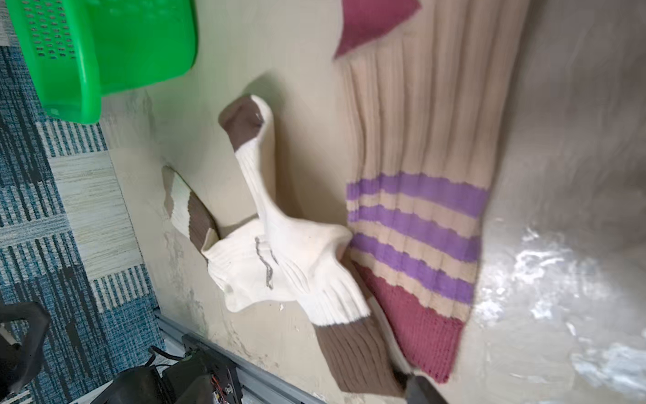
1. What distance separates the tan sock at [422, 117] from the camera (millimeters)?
147
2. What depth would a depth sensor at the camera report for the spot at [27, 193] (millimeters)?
596
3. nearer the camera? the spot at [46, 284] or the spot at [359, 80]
spot at [359, 80]
